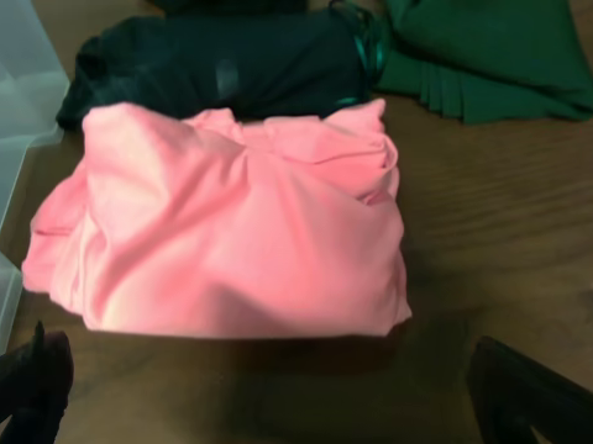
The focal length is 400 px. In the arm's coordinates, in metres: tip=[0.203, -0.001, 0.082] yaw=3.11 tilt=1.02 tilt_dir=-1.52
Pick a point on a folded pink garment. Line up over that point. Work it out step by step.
Folded pink garment: pixel (236, 234)
Going straight down, the gripper lands at: (297, 420)
Gap right in the image ≈ -0.016 m
Gap up in the image ≈ 0.051 m
Image right, in the arm's axes = (cos(yaw), sin(yaw)) = (cos(3.11), sin(3.11)) = (-1.000, 0.032)
Image up, in the arm's axes = (-sin(yaw), cos(yaw)) = (-0.032, -1.000)
Move = gap right × image right + gap up × image up = -0.016 × (-1.000, 0.032) + 0.051 × (-0.032, -1.000) = (0.014, -0.052) m
Target = tip + move = (0.203, -0.001) + (0.014, -0.052) = (0.217, -0.053) m
Distance to move = √(0.014² + (-0.052)²) = 0.054 m
Lined up already (within 0.02 m)? 0.054 ≥ 0.02, so no
